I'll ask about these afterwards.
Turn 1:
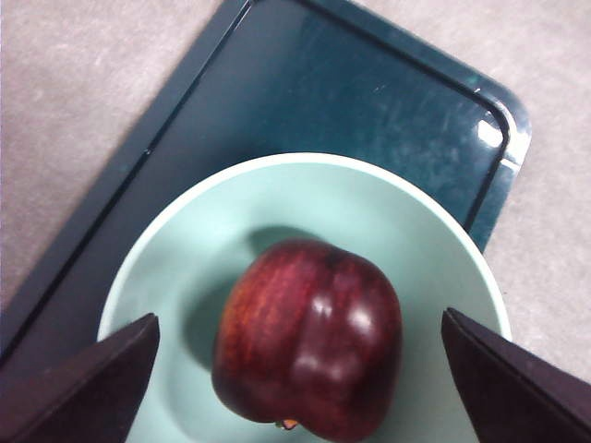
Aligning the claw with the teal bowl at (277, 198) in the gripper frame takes 11 mm to the left and 22 mm up.
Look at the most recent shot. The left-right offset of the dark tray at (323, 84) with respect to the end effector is 9 mm to the right.
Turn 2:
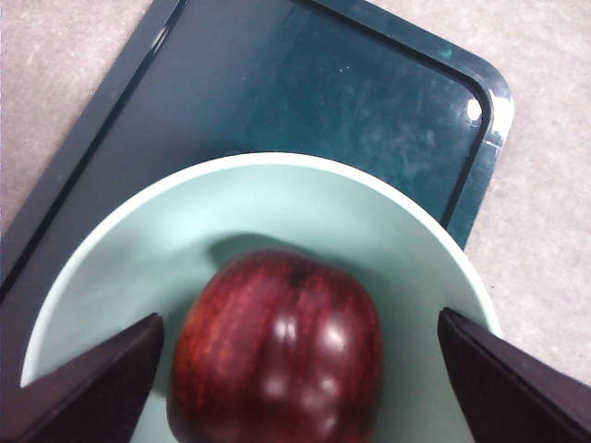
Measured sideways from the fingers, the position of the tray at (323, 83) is 8 mm to the right.
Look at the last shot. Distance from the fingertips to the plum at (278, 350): 18 mm.
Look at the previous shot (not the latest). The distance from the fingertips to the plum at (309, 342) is 11 mm.
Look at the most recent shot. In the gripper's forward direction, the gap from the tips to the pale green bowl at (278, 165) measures 15 mm.
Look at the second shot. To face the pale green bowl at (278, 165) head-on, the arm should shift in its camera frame up.
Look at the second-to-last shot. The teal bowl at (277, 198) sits 163 mm from the camera.
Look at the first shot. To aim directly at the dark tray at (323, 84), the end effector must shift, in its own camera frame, up.
